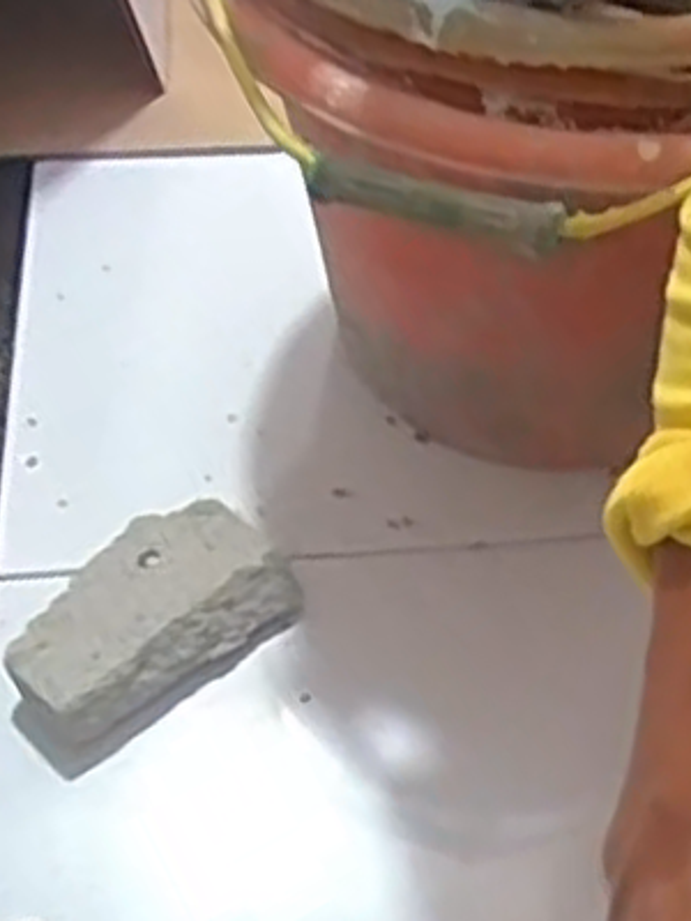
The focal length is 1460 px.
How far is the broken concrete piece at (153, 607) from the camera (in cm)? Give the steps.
Edges: (15, 684), (268, 537)
Physical span ≈ 10.6 cm
Span in the image = sqrt((268 - 15)^2 + (684 - 537)^2) = 293 px
Distance = focal length * physical span / span in the image = 1460 * 10.6 / 293 = 52.8 cm
